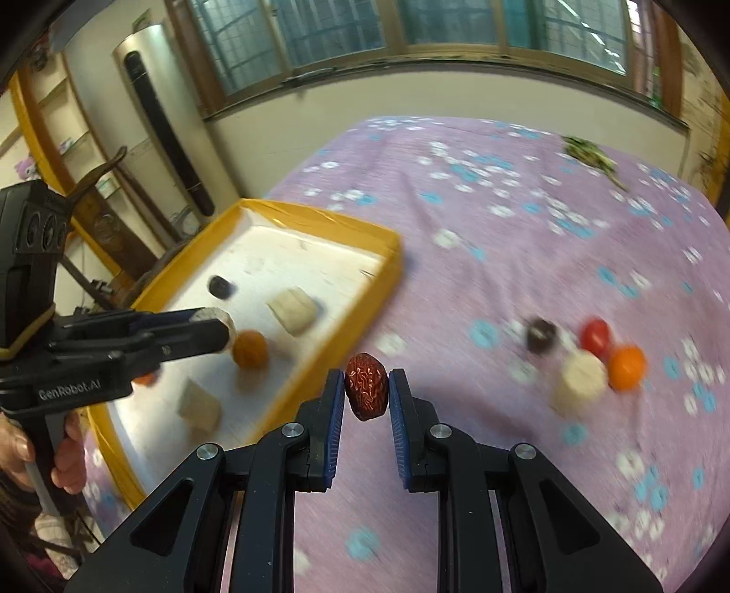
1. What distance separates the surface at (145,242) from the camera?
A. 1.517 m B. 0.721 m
A
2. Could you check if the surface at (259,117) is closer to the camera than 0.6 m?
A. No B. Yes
A
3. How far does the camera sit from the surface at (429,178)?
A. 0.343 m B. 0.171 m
A
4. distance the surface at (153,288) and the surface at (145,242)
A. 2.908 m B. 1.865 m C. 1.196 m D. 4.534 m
B
